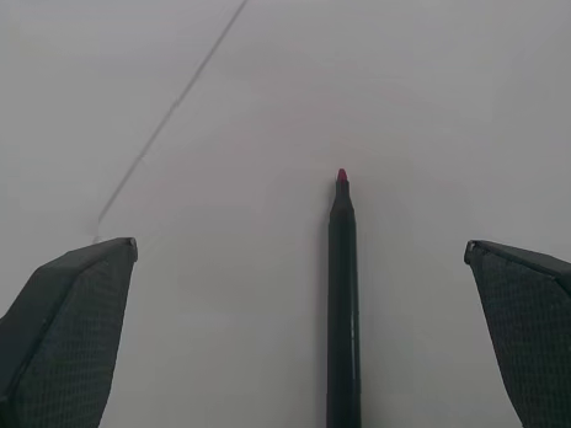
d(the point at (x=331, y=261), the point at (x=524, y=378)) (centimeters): 10
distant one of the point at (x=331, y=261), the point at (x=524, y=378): point at (x=331, y=261)
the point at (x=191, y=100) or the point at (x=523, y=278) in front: point at (x=523, y=278)
